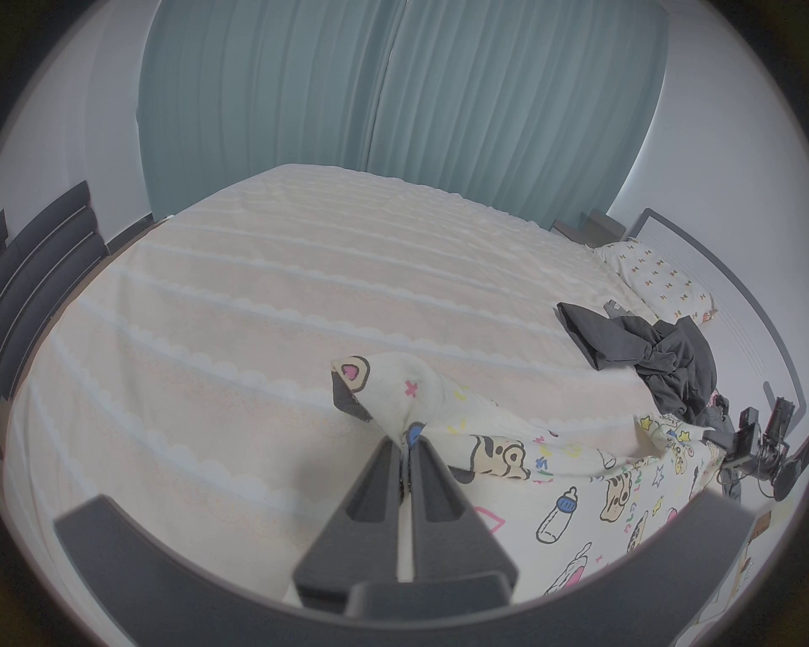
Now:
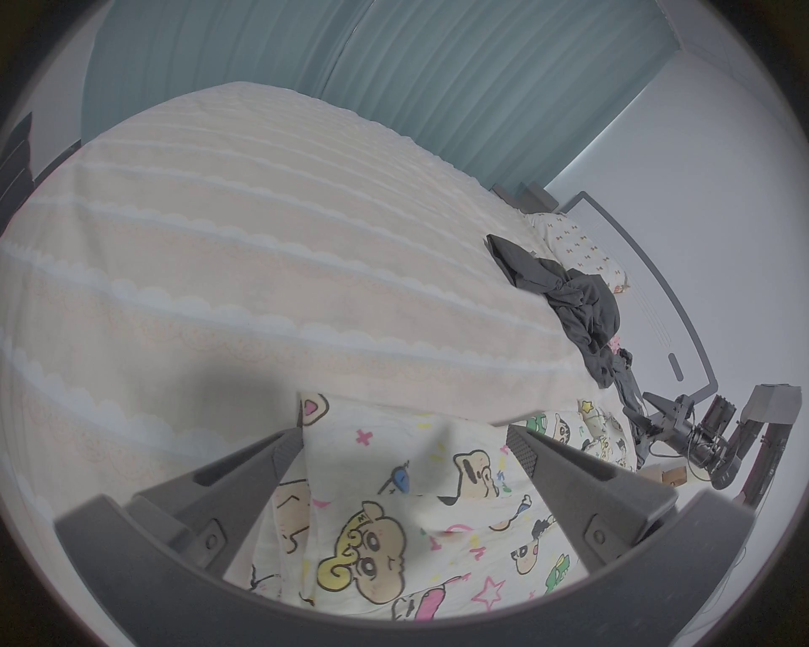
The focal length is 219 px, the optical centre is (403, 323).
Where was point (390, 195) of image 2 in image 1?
[438, 283]
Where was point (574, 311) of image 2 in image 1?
[666, 379]
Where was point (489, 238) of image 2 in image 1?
[560, 307]
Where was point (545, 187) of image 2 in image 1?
[607, 212]
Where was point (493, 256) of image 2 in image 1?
[568, 331]
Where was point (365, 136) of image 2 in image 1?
[410, 206]
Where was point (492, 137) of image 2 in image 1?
[541, 173]
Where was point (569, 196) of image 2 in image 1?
[635, 217]
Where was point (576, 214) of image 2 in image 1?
[646, 236]
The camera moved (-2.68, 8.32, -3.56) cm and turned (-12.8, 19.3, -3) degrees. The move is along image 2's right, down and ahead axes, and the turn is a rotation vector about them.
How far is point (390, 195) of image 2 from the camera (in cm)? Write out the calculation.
Same point in image 1: (438, 283)
Lens distortion: too large to triangulate
Depth ~ 32.5 cm
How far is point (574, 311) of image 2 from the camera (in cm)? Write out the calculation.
Same point in image 1: (666, 379)
Lens distortion: too large to triangulate
Depth ~ 42.8 cm
